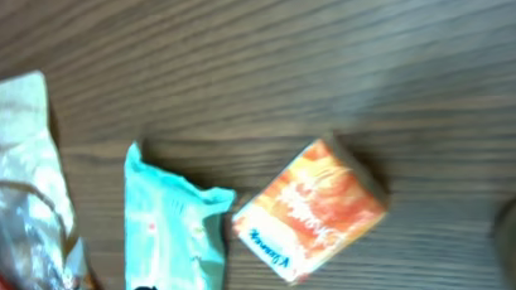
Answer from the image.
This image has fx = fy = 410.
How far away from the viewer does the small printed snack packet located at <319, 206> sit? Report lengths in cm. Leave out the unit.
21.5
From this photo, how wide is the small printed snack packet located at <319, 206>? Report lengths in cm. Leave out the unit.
5.1
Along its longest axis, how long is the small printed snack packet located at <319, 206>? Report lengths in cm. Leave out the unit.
7.7
